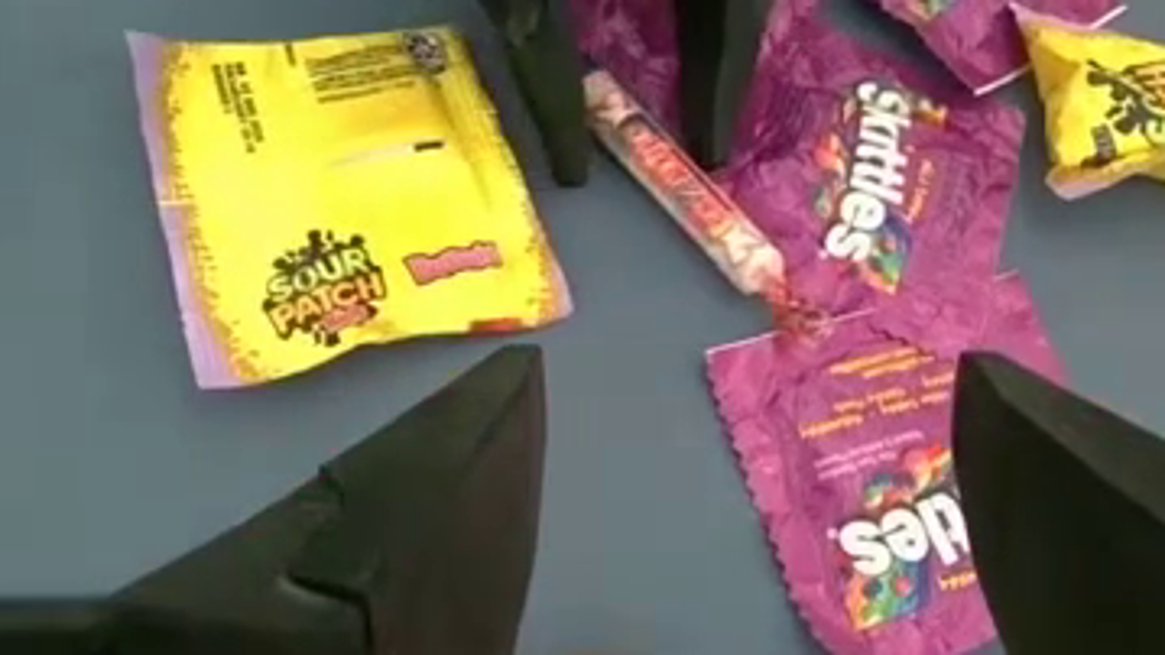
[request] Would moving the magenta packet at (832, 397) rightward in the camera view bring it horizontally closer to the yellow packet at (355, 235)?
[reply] No.
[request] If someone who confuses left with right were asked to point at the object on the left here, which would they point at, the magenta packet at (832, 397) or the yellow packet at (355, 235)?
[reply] The magenta packet.
